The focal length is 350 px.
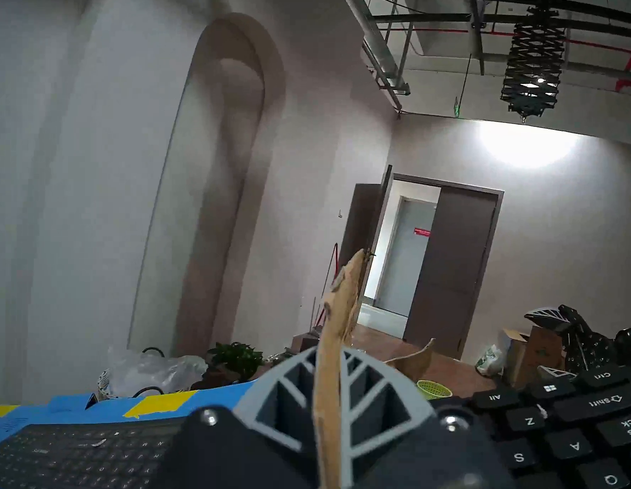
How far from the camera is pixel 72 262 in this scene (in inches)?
53.87

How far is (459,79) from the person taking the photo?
5843 mm

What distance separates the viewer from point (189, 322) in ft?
7.49

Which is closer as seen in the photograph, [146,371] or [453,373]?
[146,371]

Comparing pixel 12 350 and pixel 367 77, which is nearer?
pixel 12 350

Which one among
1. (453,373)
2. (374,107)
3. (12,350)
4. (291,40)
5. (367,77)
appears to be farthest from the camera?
(374,107)

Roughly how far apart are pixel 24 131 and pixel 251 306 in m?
1.69

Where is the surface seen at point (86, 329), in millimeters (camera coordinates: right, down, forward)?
(-1021, 373, 1471)

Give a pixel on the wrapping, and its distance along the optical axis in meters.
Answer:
(157, 371), 1.358 meters

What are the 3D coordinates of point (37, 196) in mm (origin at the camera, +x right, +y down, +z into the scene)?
(-1089, -188, 1258)

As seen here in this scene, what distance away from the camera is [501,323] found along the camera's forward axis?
3924mm

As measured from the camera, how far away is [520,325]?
12.519 feet

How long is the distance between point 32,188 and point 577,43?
22.507ft

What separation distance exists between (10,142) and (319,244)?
2788 millimetres

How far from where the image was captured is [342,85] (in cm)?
296.5

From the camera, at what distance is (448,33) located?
5.58 meters

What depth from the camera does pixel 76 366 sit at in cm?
144.8

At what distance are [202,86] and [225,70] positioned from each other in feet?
0.70
